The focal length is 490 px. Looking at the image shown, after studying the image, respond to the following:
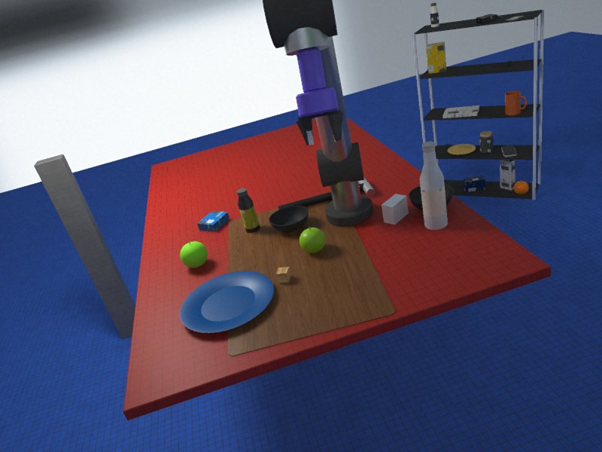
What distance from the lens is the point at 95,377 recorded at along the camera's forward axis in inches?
93.18

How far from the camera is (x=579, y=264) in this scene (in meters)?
2.322

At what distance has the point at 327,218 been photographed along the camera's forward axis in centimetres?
144.1

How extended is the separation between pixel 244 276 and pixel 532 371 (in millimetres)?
1245

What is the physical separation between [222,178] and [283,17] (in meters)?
1.159

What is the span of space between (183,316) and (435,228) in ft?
2.237

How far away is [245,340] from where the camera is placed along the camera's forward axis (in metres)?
1.070

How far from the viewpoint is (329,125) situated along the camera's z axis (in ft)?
4.175

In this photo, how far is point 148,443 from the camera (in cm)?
194.7

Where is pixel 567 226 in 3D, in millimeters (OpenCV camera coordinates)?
(1414, 2, 2604)

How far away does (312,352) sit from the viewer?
3.332 ft

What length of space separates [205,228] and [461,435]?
1.122 metres

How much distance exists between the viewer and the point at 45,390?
235.9cm

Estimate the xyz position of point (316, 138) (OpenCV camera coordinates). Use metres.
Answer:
(0.067, -0.379, 2.137)

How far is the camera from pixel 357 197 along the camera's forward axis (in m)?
1.406

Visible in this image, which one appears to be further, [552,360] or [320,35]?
[552,360]

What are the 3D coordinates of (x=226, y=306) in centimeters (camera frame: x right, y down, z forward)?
(-18.0, 19.6, 118.7)

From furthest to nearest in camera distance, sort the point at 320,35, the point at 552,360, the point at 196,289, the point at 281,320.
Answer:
the point at 552,360
the point at 196,289
the point at 281,320
the point at 320,35

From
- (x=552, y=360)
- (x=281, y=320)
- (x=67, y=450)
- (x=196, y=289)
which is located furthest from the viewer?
(x=67, y=450)

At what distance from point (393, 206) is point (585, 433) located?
1.023m

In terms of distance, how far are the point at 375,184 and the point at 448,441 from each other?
2.999 feet

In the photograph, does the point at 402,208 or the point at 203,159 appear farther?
the point at 203,159

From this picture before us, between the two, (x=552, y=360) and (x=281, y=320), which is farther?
(x=552, y=360)
